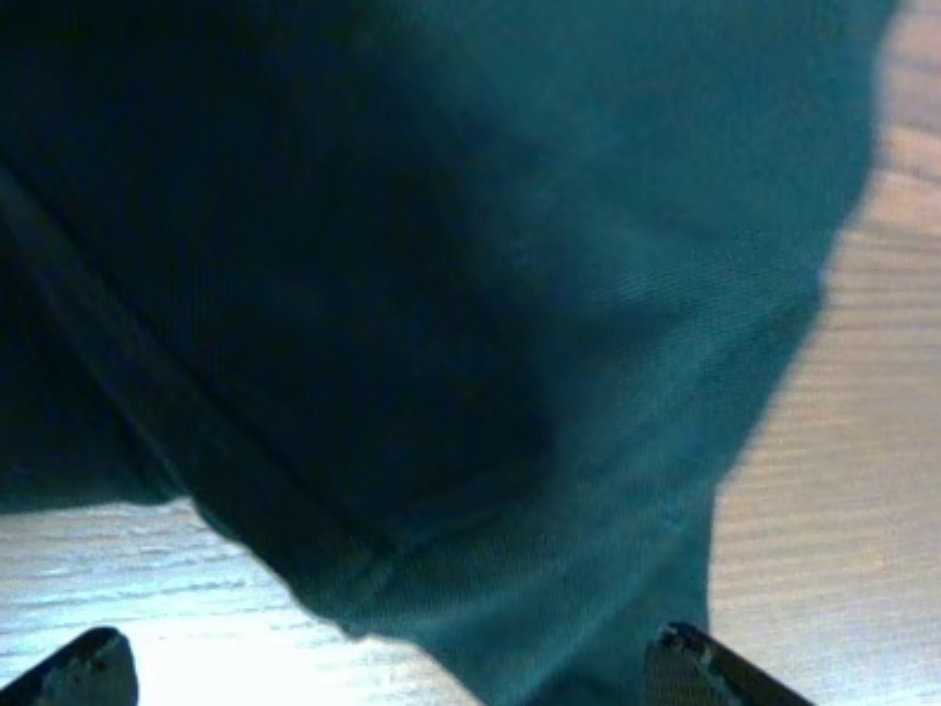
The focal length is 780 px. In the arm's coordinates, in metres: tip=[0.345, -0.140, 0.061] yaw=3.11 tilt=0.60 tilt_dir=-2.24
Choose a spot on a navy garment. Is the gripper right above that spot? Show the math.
Navy garment: pixel (443, 200)
Spot straight below the gripper: (259, 557)
Offset right in the image ≈ 0.041 m
Offset up in the image ≈ 0.079 m
Image right, in the arm's axes = (cos(yaw), sin(yaw)) = (cos(3.11), sin(3.11)) = (-1.000, 0.032)
Image up, in the arm's axes = (-sin(yaw), cos(yaw)) = (-0.032, -1.000)
Move = offset right × image right + offset up × image up = 0.041 × (-1.000, 0.032) + 0.079 × (-0.032, -1.000) = (-0.044, -0.078) m
Target = tip + move = (0.345, -0.140) + (-0.044, -0.078) = (0.301, -0.218) m
Distance to move = √((-0.044)² + (-0.078)²) = 0.090 m
Lined up (within 0.02 m)? 0.090 ≥ 0.02, so no
